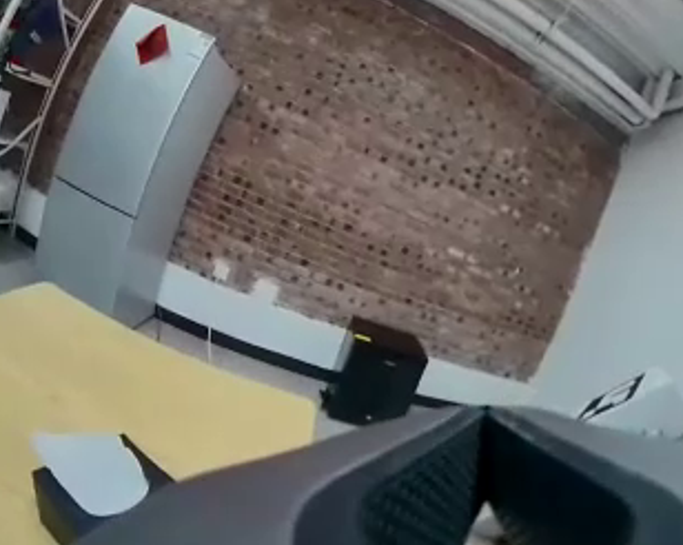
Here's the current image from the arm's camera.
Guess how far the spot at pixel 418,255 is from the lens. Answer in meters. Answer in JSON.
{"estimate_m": 2.06}
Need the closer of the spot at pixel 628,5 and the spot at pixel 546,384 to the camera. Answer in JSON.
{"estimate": "spot at pixel 628,5"}
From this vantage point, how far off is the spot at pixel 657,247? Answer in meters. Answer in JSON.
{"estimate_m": 1.36}
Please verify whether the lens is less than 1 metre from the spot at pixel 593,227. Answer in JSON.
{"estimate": false}
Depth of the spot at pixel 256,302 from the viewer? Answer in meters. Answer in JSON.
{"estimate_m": 2.17}
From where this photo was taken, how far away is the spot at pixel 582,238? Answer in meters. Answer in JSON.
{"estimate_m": 1.97}
